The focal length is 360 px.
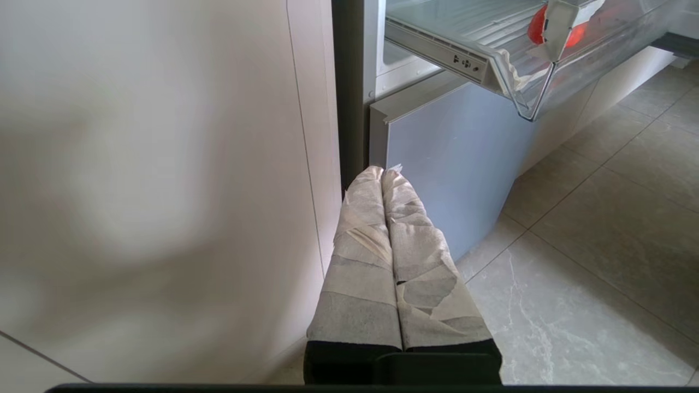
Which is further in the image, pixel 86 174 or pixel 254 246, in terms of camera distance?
pixel 254 246

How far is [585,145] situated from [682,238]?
573 mm

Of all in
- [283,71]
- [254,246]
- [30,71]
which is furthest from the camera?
[254,246]

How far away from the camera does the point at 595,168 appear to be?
1.637 m

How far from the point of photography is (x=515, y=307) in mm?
1187

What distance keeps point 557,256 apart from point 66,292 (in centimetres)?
142.7

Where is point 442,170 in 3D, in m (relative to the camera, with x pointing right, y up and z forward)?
(0.198, 0.061, 0.762)

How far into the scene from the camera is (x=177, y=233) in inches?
20.56

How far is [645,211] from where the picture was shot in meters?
1.468

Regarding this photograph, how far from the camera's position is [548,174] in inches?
63.29

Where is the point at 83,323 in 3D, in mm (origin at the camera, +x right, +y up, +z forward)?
(-380, -180, 511)

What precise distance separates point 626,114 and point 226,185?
2211 mm

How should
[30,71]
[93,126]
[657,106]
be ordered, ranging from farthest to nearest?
[657,106]
[93,126]
[30,71]

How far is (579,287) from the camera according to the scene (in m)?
1.233

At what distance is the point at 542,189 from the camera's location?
5.069 feet

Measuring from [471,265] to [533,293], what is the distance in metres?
0.219

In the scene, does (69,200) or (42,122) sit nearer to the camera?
(42,122)

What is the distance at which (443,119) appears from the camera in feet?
2.109

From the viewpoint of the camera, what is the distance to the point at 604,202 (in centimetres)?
149.9

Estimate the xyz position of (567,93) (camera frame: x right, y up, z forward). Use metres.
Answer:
(0.296, 0.144, 0.483)

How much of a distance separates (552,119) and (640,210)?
58.1cm

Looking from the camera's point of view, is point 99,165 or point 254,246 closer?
point 99,165

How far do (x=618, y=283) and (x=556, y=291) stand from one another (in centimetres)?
23.2
